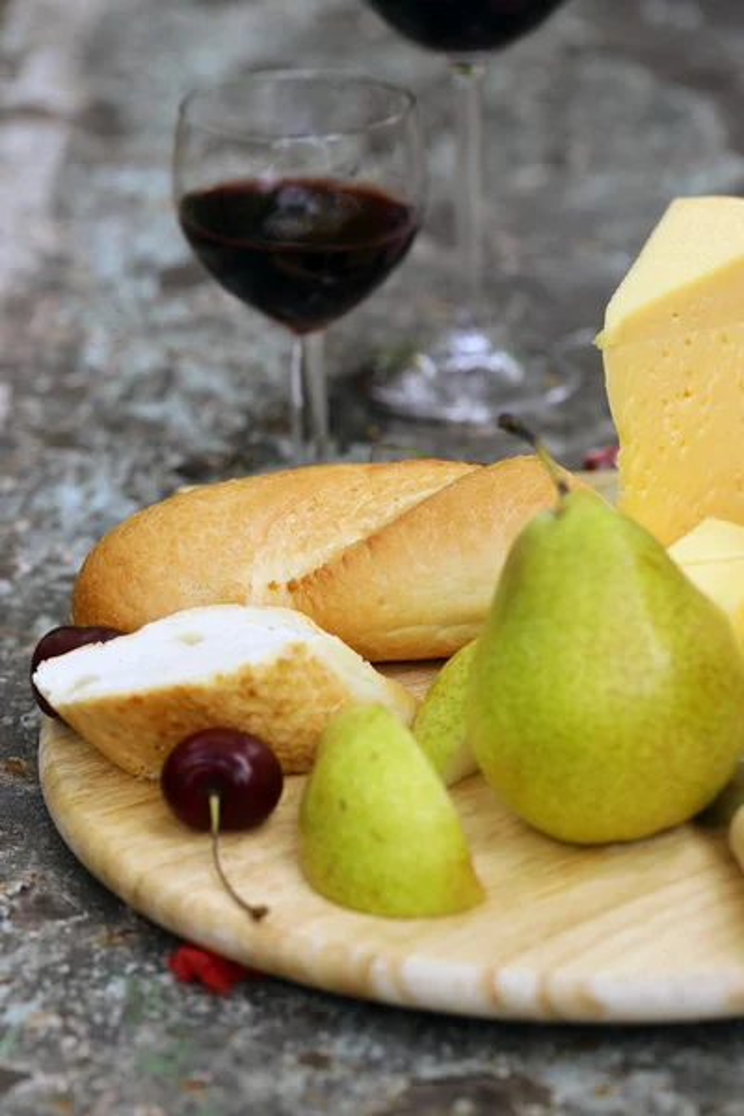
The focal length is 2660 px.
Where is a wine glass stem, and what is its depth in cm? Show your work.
Pixel: (469, 179)
Edges: (467, 62), (473, 322)
Size in the image = √((473 − 467)² + (322 − 62)²) = 260 px
Real size ≈ 9.2 cm
Distance = focal length × real size ÷ size in the image = 2660 × 9.2 ÷ 260 = 94.1 cm
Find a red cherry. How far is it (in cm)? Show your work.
Pixel: (222, 780)
Edges: (160, 776), (283, 782)
Size in the image = √((283 − 160)² + (782 − 776)²) = 123 px
Real size ≈ 2.8 cm
Distance = focal length × real size ÷ size in the image = 2660 × 2.8 ÷ 123 = 60.6 cm
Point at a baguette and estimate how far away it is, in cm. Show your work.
Pixel: (326, 551)
Edges: (80, 573), (579, 484)
Size in the image = √((579 − 80)² + (573 − 484)²) = 507 px
Real size ≈ 12.9 cm
Distance = focal length × real size ÷ size in the image = 2660 × 12.9 ÷ 507 = 67.7 cm
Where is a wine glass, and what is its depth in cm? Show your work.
Pixel: (300, 207)
Edges: (292, 73), (315, 460)
Size in the image = √((315 − 292)² + (460 − 73)²) = 388 px
Real size ≈ 11.5 cm
Distance = focal length × real size ÷ size in the image = 2660 × 11.5 ÷ 388 = 78.8 cm
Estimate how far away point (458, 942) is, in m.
0.56
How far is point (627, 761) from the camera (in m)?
0.57
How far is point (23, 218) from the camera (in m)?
1.12
